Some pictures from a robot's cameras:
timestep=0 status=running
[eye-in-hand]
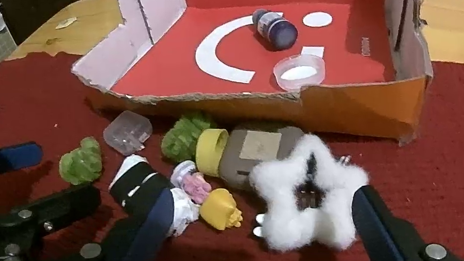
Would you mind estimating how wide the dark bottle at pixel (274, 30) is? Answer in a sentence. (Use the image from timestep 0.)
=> It measures about 0.029 metres.
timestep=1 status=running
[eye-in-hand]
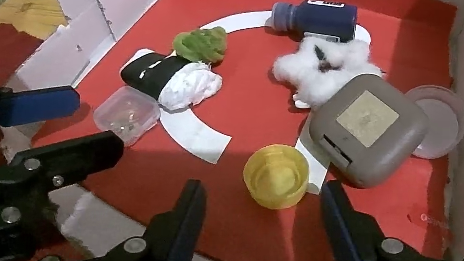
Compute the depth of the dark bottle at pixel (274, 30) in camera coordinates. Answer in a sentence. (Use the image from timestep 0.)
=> It's 0.273 metres away.
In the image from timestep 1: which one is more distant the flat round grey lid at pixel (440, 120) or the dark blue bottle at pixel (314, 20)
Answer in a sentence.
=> The dark blue bottle is deeper.
